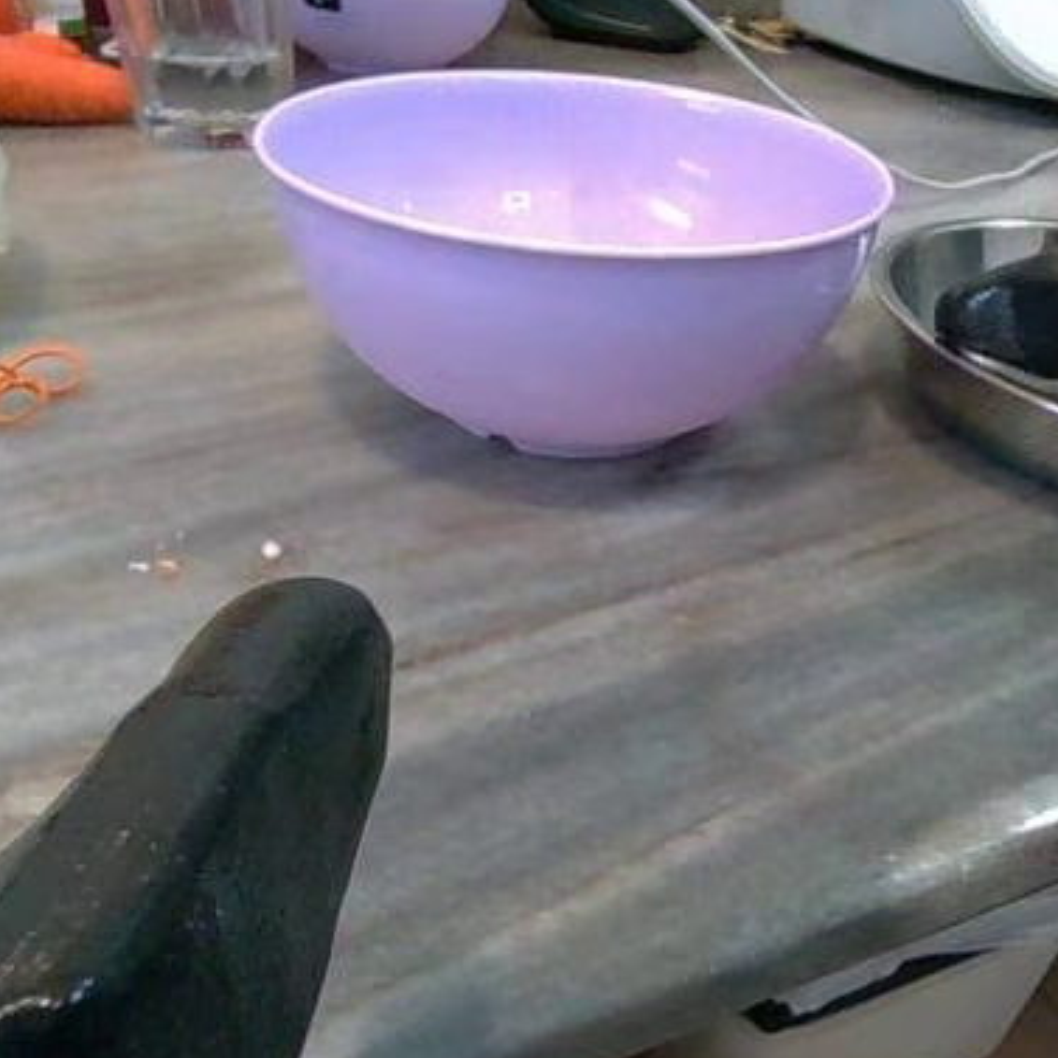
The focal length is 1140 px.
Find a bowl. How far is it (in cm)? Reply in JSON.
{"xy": [587, 265], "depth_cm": 20.5}
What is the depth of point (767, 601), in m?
0.24
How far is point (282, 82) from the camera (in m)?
0.45
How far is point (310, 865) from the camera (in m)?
0.08
